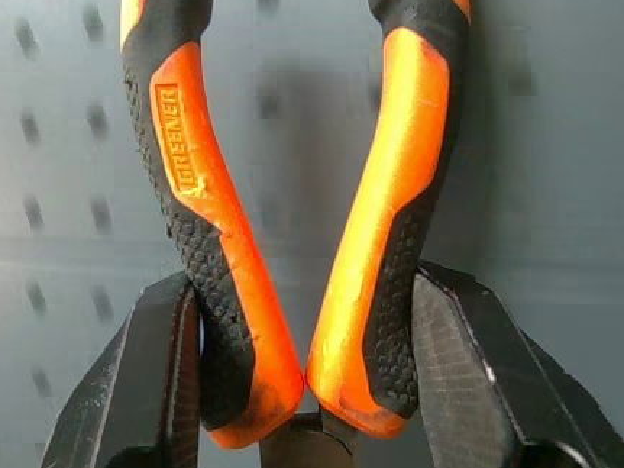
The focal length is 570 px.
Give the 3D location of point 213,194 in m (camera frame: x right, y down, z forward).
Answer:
(-0.014, -0.006, 0.083)

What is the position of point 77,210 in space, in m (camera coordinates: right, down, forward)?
(-0.064, -0.006, 0.150)

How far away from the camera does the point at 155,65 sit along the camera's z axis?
8.2 centimetres

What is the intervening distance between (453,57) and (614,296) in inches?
2.43

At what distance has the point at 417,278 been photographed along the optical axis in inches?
3.47

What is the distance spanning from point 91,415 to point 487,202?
89 mm

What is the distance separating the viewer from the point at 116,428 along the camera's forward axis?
0.200ft

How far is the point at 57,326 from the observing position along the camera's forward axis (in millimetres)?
156

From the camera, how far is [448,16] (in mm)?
87

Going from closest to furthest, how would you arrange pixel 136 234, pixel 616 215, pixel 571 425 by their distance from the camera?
pixel 571 425 → pixel 616 215 → pixel 136 234

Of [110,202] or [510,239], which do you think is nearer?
[510,239]

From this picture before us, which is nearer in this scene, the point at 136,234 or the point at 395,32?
the point at 395,32

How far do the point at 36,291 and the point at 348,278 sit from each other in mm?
111

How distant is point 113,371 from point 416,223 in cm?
4.8

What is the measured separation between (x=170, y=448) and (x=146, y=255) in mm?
90

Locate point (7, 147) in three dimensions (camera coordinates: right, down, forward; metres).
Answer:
(-0.087, -0.025, 0.155)

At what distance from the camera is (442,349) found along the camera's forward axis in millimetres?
79

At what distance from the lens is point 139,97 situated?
0.083 m

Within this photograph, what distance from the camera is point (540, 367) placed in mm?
71

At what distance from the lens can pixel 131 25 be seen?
0.083 meters

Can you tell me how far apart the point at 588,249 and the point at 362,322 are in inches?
2.23

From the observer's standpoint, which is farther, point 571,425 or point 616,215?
point 616,215

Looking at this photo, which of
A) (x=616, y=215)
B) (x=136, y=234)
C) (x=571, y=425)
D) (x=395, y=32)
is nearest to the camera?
(x=571, y=425)
